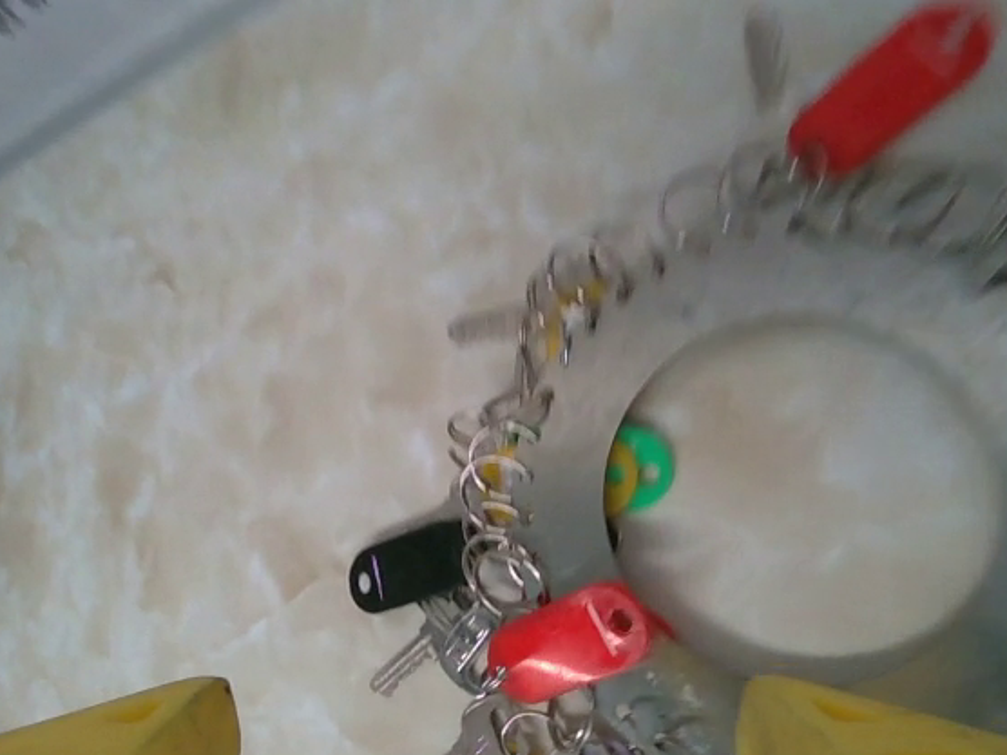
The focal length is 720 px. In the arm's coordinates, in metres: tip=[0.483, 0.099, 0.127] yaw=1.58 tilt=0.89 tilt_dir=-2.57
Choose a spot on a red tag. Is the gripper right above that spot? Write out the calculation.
Red tag: pixel (565, 641)
Where the gripper would land: (715, 673)
Gap right in the image ≈ -0.031 m
Gap up in the image ≈ 0.007 m
Image right, in the arm's axes = (cos(yaw), sin(yaw)) = (cos(1.58), sin(1.58)) = (-0.009, 1.000)
Image up, in the arm's axes = (-sin(yaw), cos(yaw)) = (-1.000, -0.009)
Move = gap right × image right + gap up × image up = -0.031 × (-0.009, 1.000) + 0.007 × (-1.000, -0.009) = (-0.007, -0.031) m
Target = tip + move = (0.483, 0.099) + (-0.007, -0.031) = (0.476, 0.068) m
Length of the move = √((-0.007)² + (-0.031)²) = 0.032 m
Lined up (within 0.02 m)? 0.032 ≥ 0.02, so no
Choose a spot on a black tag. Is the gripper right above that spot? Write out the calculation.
Black tag: pixel (408, 571)
Where the gripper would land: (715, 673)
Gap right in the image ≈ -0.092 m
Gap up in the image ≈ 0.029 m
Image right, in the arm's axes = (cos(yaw), sin(yaw)) = (cos(1.58), sin(1.58)) = (-0.009, 1.000)
Image up, in the arm's axes = (-sin(yaw), cos(yaw)) = (-1.000, -0.009)
Move = gap right × image right + gap up × image up = -0.092 × (-0.009, 1.000) + 0.029 × (-1.000, -0.009) = (-0.028, -0.092) m
Target = tip + move = (0.483, 0.099) + (-0.028, -0.092) = (0.455, 0.007) m
Length of the move = √((-0.028)² + (-0.092)²) = 0.096 m
Lined up (within 0.02 m)? 0.096 ≥ 0.02, so no
